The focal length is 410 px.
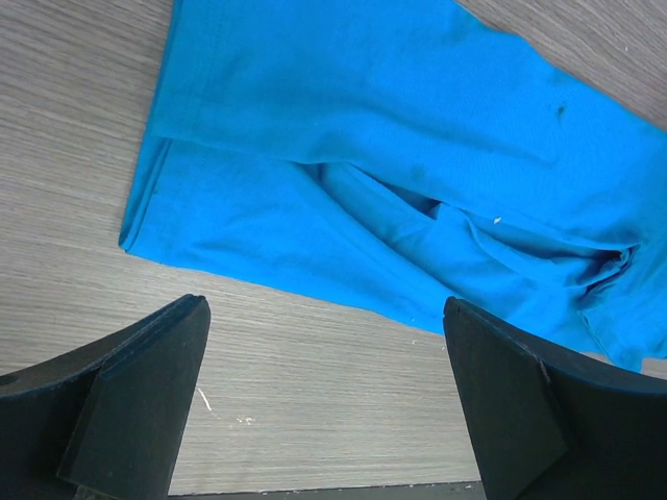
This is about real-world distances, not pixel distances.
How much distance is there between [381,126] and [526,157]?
0.120m

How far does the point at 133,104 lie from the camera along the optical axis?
203 mm

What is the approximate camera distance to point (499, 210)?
304 millimetres

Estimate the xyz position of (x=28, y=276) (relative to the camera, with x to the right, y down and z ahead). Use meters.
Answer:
(-0.167, 0.013, 0.221)

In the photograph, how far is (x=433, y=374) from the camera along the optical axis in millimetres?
368

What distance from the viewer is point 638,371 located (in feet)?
1.501

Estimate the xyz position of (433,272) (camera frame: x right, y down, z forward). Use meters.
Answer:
(0.074, 0.015, 0.309)

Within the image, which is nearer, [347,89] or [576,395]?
[576,395]

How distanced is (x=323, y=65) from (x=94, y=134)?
124 millimetres

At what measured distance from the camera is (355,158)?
9.40 inches

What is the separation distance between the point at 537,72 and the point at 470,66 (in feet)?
0.166

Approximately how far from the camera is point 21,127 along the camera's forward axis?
7.54 inches

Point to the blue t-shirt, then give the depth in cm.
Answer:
[396,177], 26.3 cm

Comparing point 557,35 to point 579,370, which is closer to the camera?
point 579,370

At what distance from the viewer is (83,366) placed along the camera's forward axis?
0.079 metres

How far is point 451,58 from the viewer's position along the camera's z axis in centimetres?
24.3

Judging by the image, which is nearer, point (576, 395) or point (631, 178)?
point (576, 395)

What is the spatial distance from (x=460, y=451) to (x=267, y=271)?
0.322m
